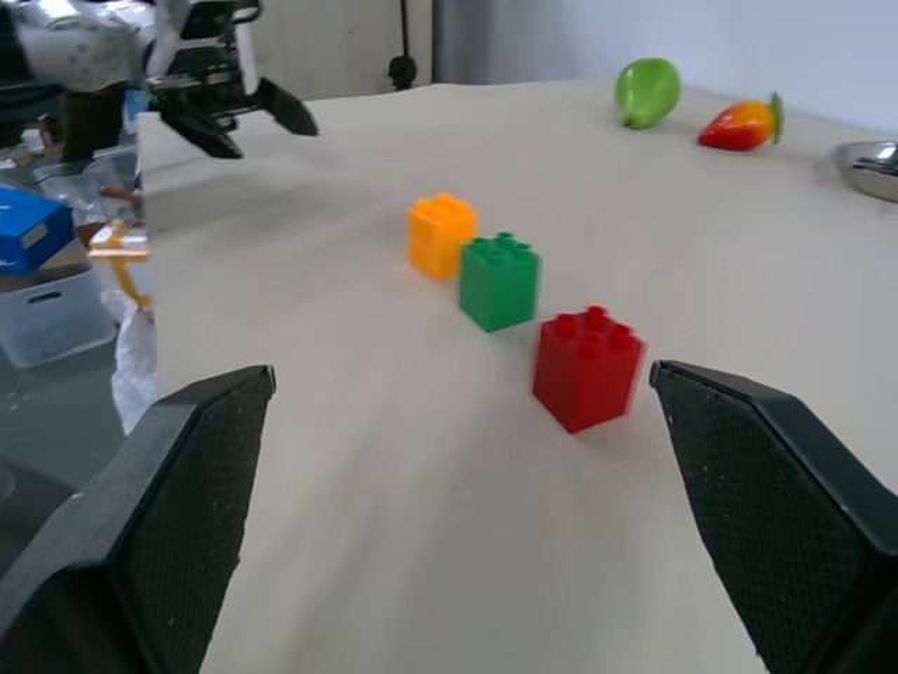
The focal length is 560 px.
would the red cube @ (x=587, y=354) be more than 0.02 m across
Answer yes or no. Yes.
